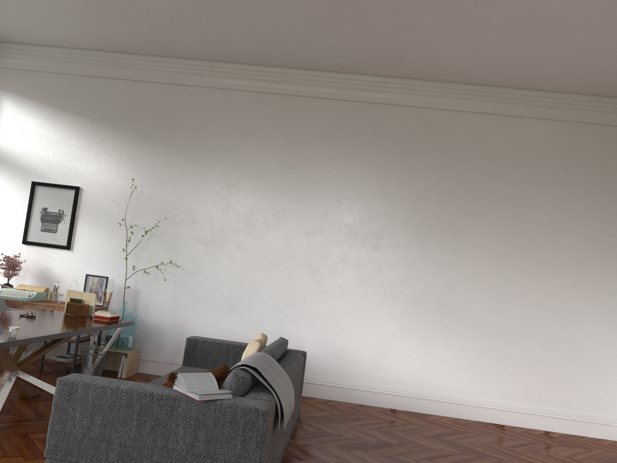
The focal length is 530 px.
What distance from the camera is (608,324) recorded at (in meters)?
6.21

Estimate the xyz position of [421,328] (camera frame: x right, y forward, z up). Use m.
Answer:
(1.35, 6.37, -1.01)

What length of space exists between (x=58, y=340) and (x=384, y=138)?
4238 millimetres

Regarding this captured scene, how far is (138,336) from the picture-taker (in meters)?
6.62

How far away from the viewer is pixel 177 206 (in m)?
6.72

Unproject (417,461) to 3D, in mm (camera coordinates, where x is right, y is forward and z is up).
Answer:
(905, 4420, -1805)

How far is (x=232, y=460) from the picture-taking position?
293 centimetres

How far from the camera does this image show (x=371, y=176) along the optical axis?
656 cm

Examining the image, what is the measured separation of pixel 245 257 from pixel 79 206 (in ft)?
7.37

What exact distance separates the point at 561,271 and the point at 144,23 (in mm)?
5582

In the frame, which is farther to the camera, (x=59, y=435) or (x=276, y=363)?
(x=276, y=363)

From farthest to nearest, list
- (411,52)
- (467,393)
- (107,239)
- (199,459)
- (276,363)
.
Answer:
(107,239) → (467,393) → (411,52) → (276,363) → (199,459)

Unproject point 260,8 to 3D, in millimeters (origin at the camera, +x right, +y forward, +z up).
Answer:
(-477, 5317, 2338)

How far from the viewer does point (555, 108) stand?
642 cm

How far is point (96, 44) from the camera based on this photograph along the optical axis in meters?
6.77

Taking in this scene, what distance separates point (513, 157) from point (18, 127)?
6.29m

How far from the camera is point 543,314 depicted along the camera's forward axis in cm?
627

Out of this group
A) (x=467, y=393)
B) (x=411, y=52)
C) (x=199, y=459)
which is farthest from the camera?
(x=467, y=393)

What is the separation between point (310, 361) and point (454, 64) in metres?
3.83

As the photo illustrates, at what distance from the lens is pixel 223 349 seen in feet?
17.8

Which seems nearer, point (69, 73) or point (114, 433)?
point (114, 433)

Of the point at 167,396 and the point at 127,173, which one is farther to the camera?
the point at 127,173

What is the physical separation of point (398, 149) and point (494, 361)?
2767 millimetres
